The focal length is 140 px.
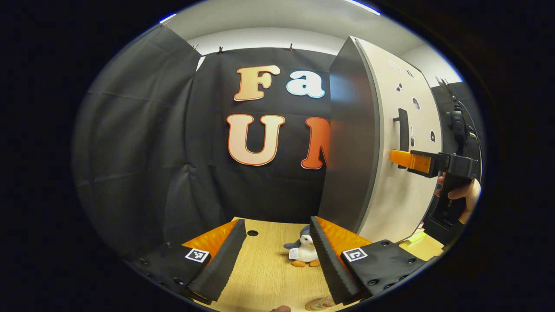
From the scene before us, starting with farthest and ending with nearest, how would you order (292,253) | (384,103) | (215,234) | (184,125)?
(184,125) → (292,253) → (384,103) → (215,234)

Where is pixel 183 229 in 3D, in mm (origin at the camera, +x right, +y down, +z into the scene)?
(-573, 499, 608)

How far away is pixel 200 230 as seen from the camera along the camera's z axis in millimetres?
716

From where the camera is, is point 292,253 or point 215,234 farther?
point 292,253

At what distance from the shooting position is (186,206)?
2.177 feet

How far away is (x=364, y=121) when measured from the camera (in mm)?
298

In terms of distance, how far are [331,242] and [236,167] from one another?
0.747 meters

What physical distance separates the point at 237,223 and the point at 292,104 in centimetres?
76.0

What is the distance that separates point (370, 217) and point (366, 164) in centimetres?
15.7

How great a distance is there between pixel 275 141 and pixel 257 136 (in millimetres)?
104

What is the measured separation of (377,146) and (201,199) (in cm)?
92.9

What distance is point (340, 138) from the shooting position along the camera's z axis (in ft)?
1.534

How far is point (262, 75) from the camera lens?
74.7cm

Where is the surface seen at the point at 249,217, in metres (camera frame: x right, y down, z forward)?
(-0.172, 0.437, 0.807)

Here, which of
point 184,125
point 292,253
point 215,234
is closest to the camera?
point 215,234

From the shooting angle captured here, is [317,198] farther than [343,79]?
Yes

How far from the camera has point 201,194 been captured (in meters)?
0.762

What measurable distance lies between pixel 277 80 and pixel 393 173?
32.64 inches

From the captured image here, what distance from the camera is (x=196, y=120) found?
2.336 ft

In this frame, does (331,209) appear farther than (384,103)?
Yes

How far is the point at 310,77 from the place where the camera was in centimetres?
74.3

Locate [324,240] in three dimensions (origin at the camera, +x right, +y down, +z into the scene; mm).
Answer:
(41, 79, 93)

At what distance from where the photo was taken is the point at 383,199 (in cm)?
25.0
